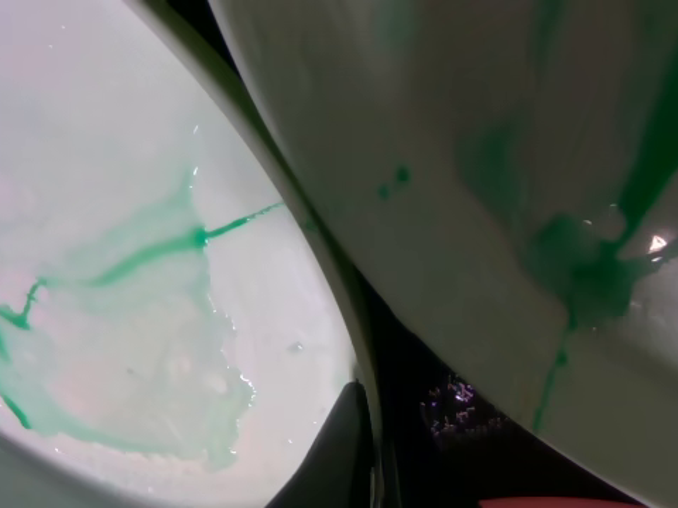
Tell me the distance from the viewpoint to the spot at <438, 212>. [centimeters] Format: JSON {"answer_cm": 7.0}
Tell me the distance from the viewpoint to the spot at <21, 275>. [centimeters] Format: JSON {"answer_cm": 11.5}
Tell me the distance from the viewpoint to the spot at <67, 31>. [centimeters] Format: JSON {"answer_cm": 7.6}
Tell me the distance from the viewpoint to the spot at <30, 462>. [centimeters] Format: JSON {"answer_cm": 16.2}
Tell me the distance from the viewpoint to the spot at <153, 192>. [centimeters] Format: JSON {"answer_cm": 8.7}
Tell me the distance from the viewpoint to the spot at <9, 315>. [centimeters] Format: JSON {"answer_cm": 12.5}
